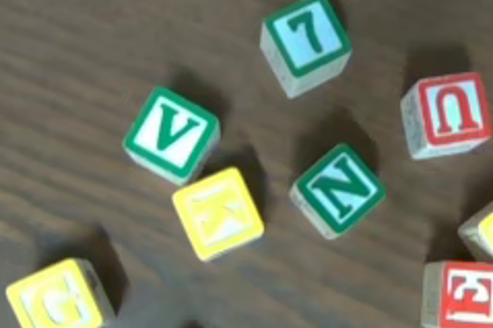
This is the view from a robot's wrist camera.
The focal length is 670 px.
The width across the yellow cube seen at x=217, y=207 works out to 0.03 m.
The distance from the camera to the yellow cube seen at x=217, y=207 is 0.28 m.
